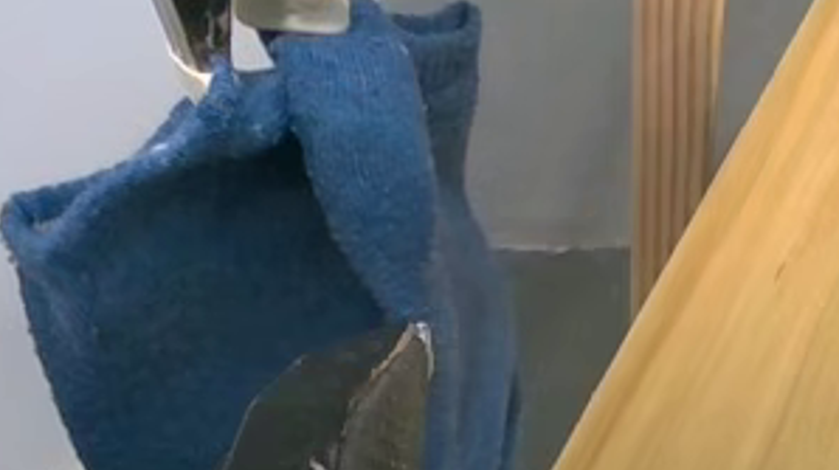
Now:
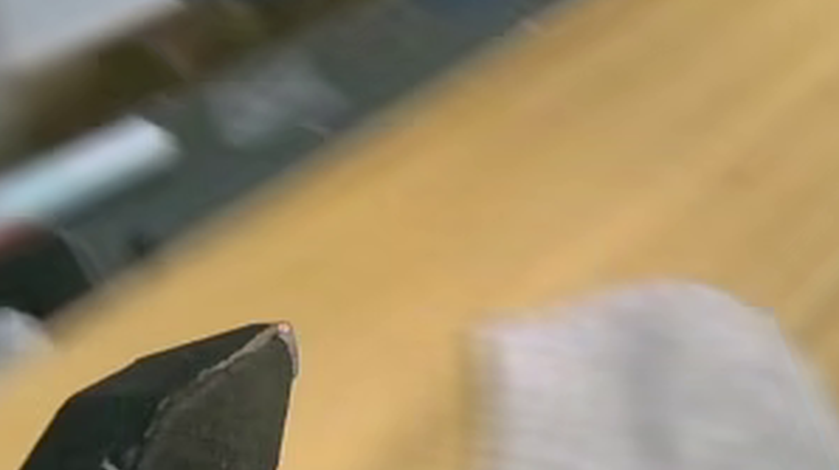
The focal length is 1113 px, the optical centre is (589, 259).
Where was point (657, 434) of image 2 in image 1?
out of view
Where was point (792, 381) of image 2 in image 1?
out of view
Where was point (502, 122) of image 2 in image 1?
out of view
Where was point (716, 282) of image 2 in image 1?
out of view
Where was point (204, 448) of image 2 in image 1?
on the gripper
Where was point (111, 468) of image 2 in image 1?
on the gripper
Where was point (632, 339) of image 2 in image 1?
out of view
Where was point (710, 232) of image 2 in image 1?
out of view
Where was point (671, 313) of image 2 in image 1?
out of view
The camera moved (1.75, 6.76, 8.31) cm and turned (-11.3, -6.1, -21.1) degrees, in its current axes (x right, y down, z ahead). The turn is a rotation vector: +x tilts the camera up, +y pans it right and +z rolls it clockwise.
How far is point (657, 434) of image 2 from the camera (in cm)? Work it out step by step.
Same point in image 1: out of view, so can't triangulate
Depth ≈ 22.3 cm
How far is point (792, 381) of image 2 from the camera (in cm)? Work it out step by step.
Same point in image 1: out of view, so can't triangulate
Depth ≈ 23.1 cm
